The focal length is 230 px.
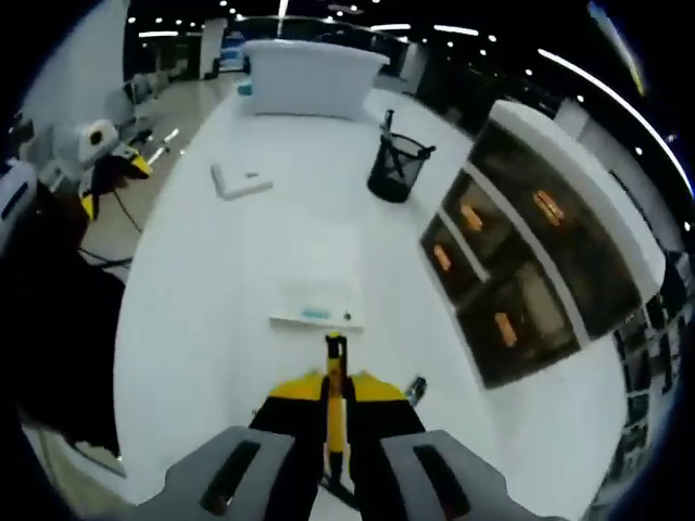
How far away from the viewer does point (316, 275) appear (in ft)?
0.687

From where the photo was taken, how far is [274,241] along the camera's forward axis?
0.757ft

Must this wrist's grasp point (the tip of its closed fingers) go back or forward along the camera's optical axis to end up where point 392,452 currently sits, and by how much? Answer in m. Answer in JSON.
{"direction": "back", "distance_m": 0.076}

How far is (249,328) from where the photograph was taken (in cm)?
18.5

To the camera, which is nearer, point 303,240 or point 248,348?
point 248,348

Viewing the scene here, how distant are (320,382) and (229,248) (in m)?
0.174

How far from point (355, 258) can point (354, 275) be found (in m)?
0.020

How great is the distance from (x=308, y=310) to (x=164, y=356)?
14.5 cm

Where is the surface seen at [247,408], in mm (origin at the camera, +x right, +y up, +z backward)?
(-76, -113, -150)

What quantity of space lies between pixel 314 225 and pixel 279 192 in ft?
0.231

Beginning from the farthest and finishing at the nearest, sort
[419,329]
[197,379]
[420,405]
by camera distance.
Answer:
[419,329]
[420,405]
[197,379]

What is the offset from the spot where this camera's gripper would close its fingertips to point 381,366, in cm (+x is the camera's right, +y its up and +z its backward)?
(2.5, -3.3, -6.4)

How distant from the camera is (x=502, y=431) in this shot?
0.170 metres

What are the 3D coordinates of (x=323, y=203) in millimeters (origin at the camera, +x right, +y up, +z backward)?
(-22, 78, -269)

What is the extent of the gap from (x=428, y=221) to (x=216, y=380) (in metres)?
0.305

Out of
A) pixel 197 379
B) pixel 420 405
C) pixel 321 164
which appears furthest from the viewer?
pixel 321 164

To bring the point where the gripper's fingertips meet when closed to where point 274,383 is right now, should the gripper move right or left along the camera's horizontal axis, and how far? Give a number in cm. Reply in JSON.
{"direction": "left", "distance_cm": 6.6}

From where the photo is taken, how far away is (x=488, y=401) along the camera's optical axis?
0.188m

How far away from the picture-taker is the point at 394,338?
0.206m

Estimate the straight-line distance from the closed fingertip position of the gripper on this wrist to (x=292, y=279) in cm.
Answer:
10.3

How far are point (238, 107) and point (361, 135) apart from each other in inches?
10.61

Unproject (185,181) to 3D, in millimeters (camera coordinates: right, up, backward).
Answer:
(-212, 118, -245)

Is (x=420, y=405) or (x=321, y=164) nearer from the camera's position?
(x=420, y=405)

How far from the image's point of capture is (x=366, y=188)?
29.9cm

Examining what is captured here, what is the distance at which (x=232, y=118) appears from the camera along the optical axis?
1.108 ft

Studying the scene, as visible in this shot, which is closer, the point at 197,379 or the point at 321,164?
the point at 197,379

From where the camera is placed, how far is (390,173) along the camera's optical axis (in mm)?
272
